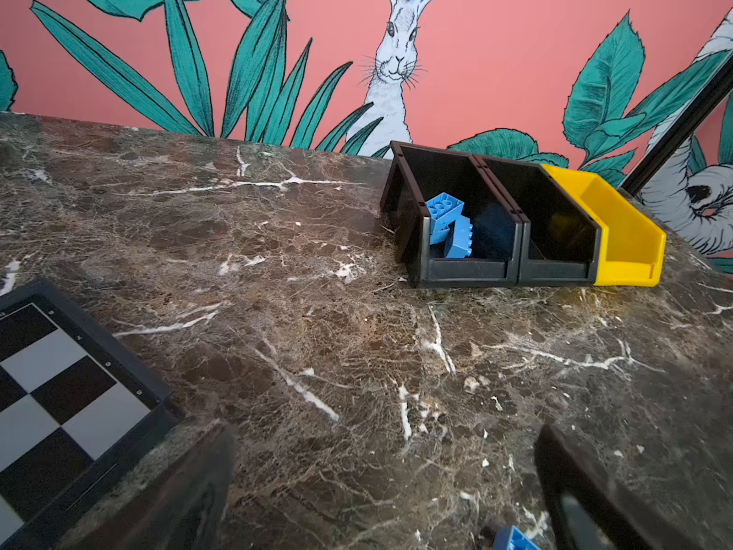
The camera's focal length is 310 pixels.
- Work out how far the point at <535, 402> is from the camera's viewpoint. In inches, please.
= 11.0
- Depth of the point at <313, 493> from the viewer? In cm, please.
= 20.3
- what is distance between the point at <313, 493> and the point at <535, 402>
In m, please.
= 0.205
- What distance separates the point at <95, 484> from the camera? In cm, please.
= 17.2
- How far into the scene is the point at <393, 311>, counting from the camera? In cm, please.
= 31.3
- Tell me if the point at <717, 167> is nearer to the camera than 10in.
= No
